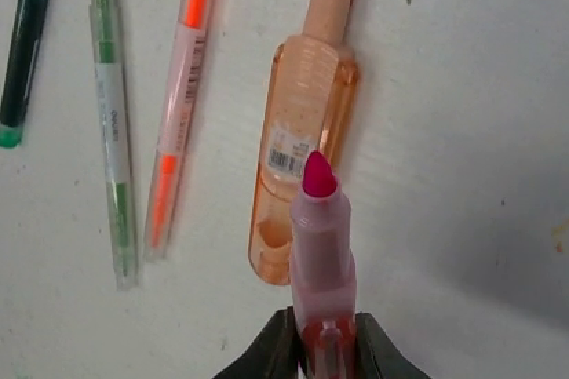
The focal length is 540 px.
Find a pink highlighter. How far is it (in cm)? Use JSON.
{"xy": [321, 261], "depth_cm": 10.1}
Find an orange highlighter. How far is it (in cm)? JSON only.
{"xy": [189, 43], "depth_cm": 18.3}
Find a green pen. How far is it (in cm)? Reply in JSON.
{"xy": [104, 8], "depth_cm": 19.9}
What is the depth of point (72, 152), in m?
0.242
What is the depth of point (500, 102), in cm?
14.9
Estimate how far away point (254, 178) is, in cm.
19.8
